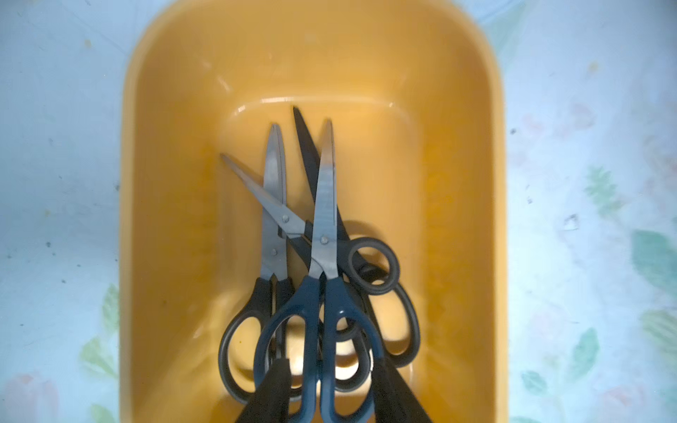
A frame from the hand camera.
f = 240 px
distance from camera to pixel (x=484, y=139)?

About 107 mm from the camera.

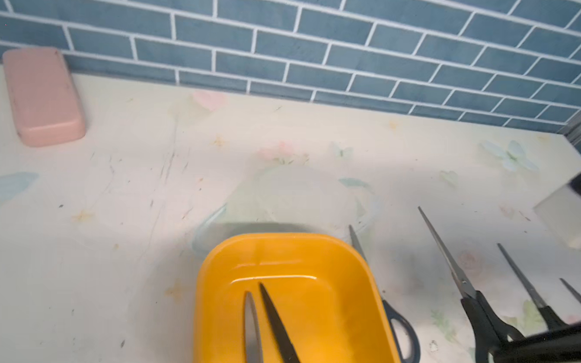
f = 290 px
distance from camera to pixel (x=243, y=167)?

About 408 mm from the camera.

